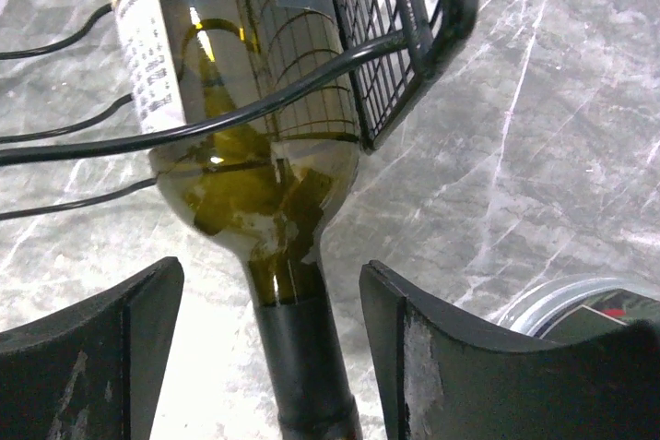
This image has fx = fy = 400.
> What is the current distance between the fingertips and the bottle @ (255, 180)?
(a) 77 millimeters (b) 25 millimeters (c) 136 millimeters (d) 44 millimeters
(d)
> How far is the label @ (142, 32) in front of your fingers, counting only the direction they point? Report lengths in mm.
33 millimeters
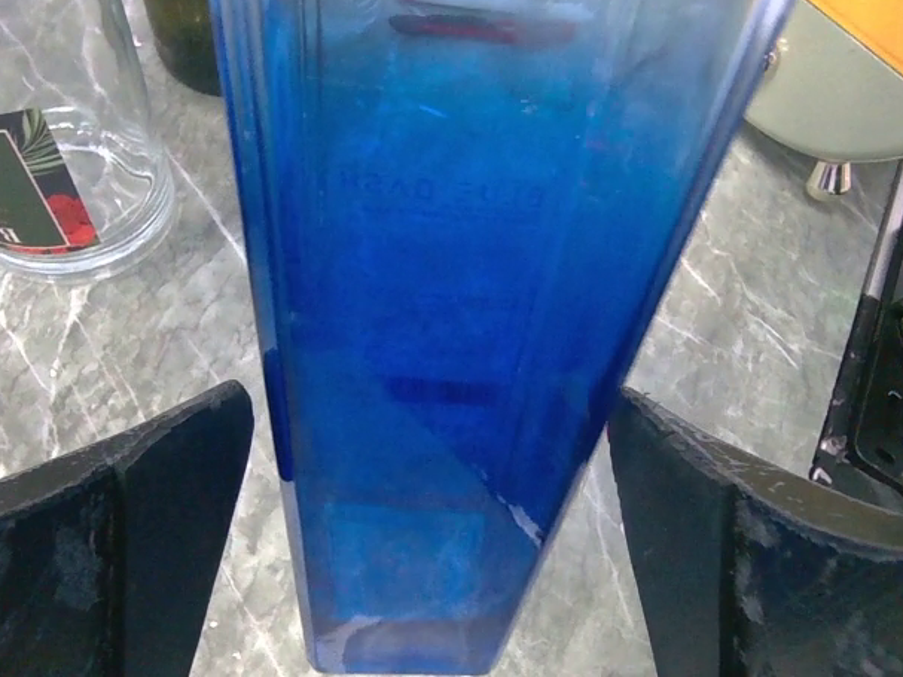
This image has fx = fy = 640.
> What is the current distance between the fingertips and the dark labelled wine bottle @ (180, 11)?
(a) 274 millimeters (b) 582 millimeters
(a)
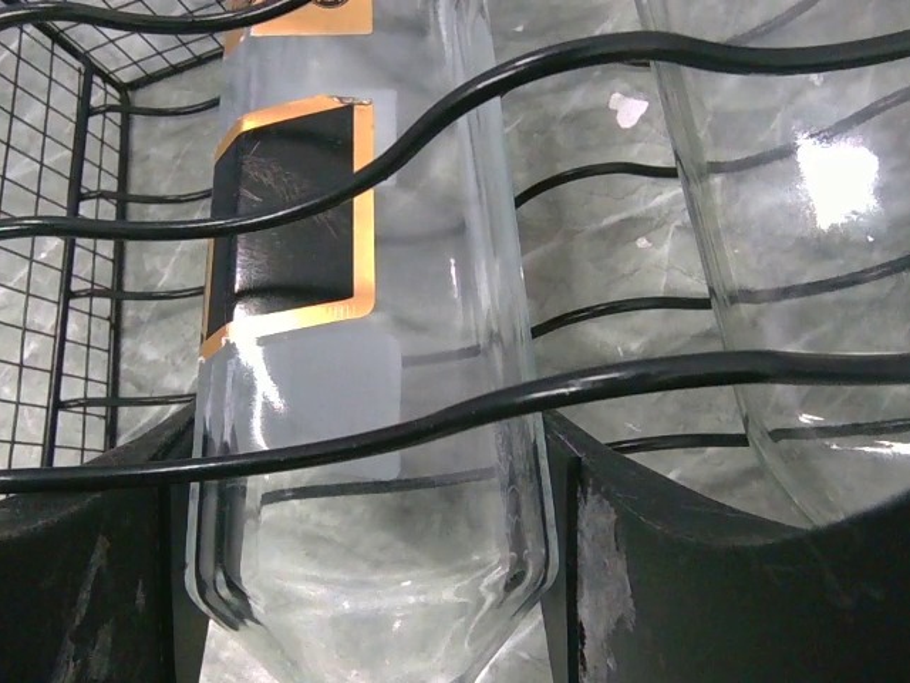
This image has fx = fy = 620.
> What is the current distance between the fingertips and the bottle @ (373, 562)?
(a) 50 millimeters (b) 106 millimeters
(a)
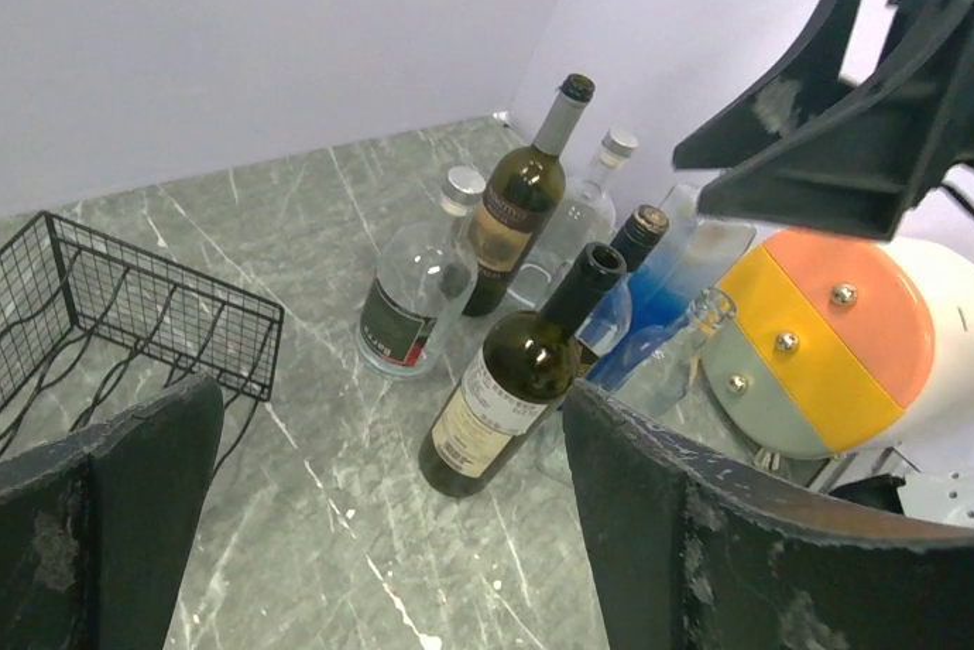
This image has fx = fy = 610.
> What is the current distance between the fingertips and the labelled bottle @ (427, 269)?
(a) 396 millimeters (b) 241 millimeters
(a)
